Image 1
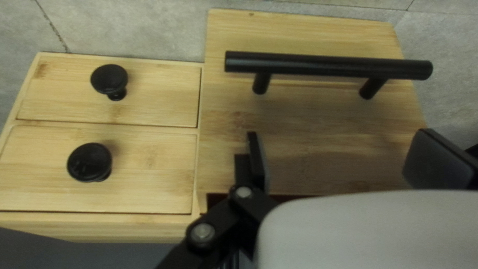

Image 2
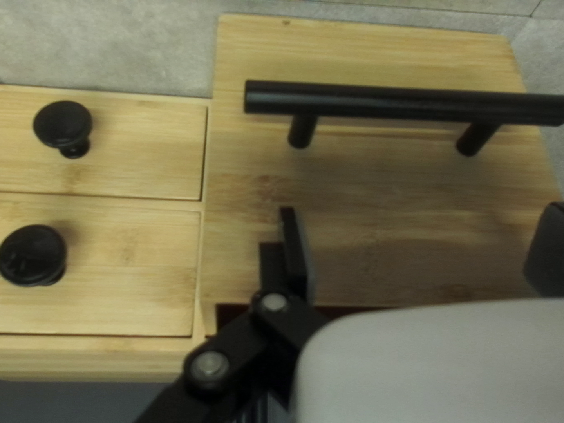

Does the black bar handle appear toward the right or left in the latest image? right
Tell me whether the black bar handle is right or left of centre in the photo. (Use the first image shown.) right
